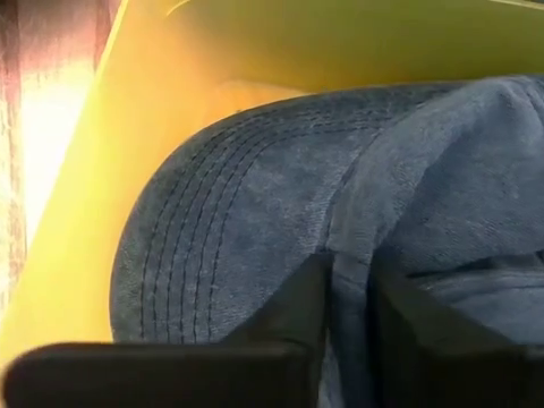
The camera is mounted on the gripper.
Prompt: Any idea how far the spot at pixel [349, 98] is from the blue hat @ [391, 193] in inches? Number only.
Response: 1.9

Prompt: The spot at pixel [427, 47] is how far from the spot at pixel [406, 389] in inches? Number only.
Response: 4.8

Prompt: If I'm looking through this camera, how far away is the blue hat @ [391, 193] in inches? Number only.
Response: 3.6

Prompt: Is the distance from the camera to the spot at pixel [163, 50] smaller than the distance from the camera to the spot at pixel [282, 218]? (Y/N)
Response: N

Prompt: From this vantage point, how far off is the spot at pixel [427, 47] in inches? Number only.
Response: 5.3

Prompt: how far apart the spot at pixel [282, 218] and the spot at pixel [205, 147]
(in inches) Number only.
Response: 1.5

